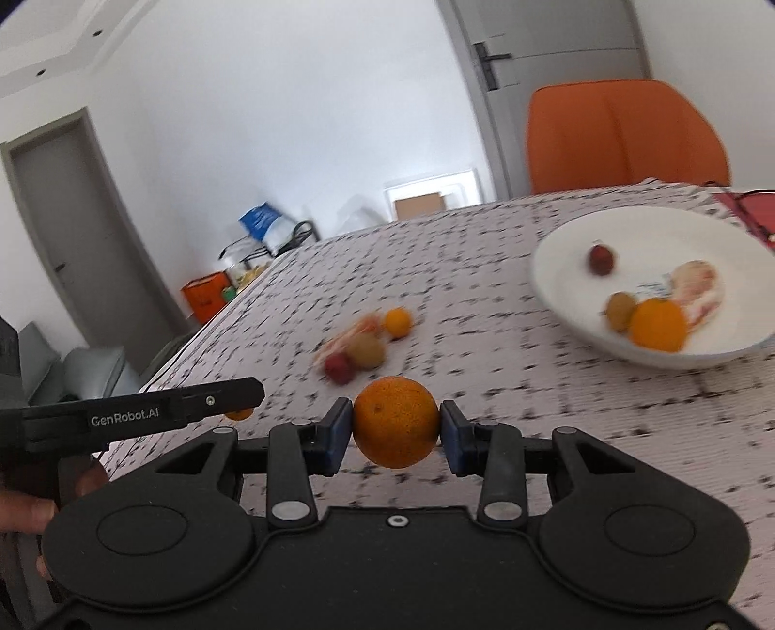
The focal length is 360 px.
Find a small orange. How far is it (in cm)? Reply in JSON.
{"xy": [396, 420], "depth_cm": 12.0}
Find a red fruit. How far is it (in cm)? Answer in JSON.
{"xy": [337, 366], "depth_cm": 26.0}
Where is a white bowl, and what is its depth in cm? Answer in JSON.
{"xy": [649, 239], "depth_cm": 25.6}
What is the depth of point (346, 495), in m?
0.182
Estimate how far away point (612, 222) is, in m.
0.272
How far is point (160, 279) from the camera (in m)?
2.329
